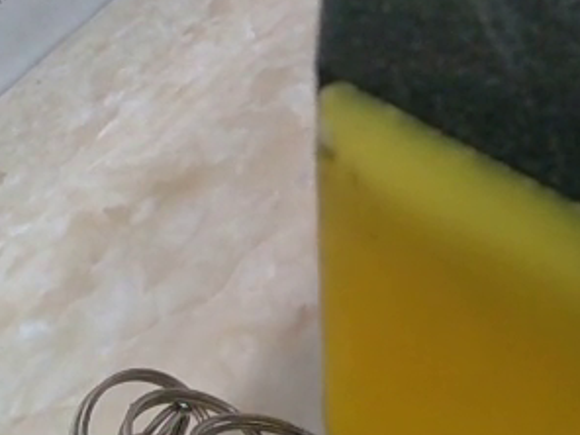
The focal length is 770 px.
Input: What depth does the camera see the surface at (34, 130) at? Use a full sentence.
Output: The surface at (34, 130) sits 516 millimetres from the camera.
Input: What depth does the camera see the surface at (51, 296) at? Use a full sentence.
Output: The surface at (51, 296) sits 389 millimetres from the camera.
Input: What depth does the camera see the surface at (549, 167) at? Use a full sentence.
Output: The surface at (549, 167) sits 38 millimetres from the camera.
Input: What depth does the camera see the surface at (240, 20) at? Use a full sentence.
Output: The surface at (240, 20) sits 520 millimetres from the camera.
